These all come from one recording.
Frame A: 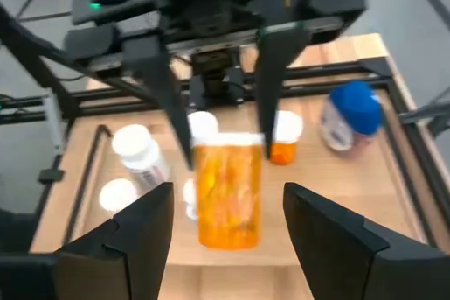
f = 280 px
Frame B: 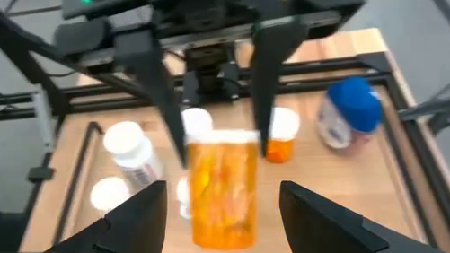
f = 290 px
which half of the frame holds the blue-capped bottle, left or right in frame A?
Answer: Right
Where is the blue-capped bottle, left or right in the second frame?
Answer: Right
